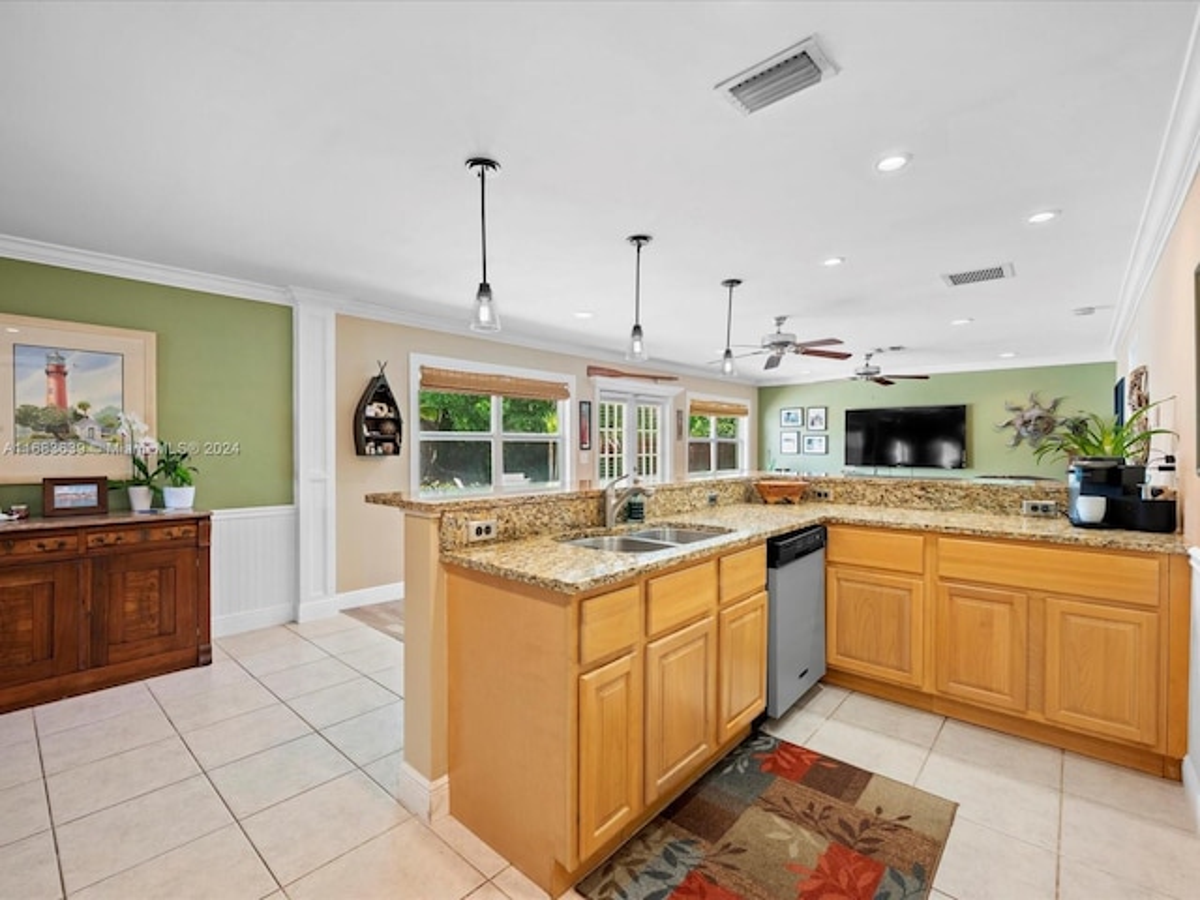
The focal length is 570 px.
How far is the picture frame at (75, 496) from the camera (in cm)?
313.4
